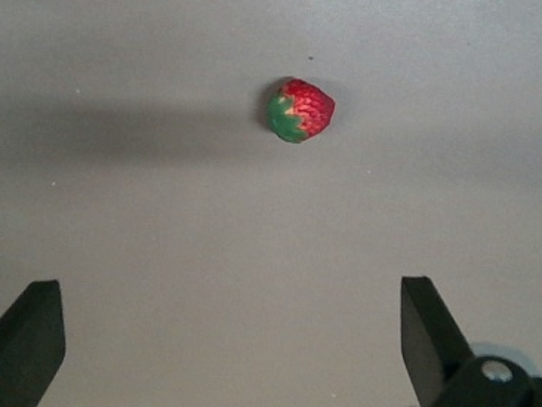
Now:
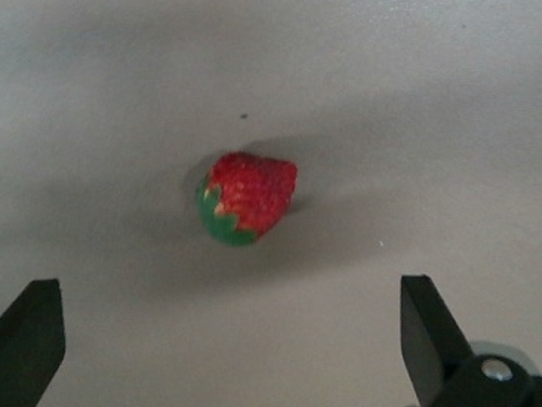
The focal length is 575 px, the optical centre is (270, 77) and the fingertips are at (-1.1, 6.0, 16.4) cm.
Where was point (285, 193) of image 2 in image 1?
[328, 115]
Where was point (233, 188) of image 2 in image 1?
[302, 100]
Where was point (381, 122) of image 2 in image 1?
[401, 92]
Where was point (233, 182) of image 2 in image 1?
[301, 96]
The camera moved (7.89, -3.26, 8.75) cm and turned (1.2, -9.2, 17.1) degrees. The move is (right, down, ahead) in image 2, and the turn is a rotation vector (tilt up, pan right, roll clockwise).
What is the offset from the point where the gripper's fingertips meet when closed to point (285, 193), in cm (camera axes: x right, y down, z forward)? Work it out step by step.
Same point in image 1: (328, 115)
Lens distortion: small
Without the rotation = (328, 115) rotated by (-1.2, 9.2, -17.1) degrees = (433, 95)
Shift in x = 433 - 285 = 148 px
Pixels from centre = 433 - 270 = 163 px
Depth = (focal length · move right - pixels from centre · move ahead) / shift = (575 · 7.89 - 163 · 8.75) / 148 = (4536.75 - 1426.25) / 148 = 3110.5 / 148 = 21.0 cm
Right of the camera = (x - centre x) · depth / focal length = (285 - 270) · 21.0 / 575 = 0.5 cm
Down from the camera = (y - centre y) · depth / focal length = (193 - 77) · 21.0 / 575 = 4.2 cm
Offset = (right, down, depth) - fingertips = (0.5, 4.2, 21.0) - (-1.1, 6.0, 16.4) = (1.6, -1.8, 4.6) cm
Would closing now pinch that exact spot? no
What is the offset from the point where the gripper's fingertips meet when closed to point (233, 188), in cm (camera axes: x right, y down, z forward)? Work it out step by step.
Same point in image 1: (302, 100)
Lens distortion: small
Without the rotation = (302, 100) rotated by (-1.2, 9.2, -17.1) degrees = (402, 88)
Shift in x = 402 - 233 = 169 px
Pixels from centre = 402 - 270 = 132 px
Depth = (focal length · move right - pixels from centre · move ahead) / shift = (575 · 7.89 - 132 · 8.75) / 169 = (4536.75 - 1155) / 169 = 3381.75 / 169 = 20.0 cm
Right of the camera = (x - centre x) · depth / focal length = (233 - 270) · 20.0 / 575 = -1.3 cm
Down from the camera = (y - centre y) · depth / focal length = (188 - 77) · 20.0 / 575 = 3.9 cm
Offset = (right, down, depth) - fingertips = (-1.3, 3.9, 20.0) - (-1.1, 6.0, 16.4) = (-0.2, -2.1, 3.6) cm
Would closing now pinch that exact spot? no
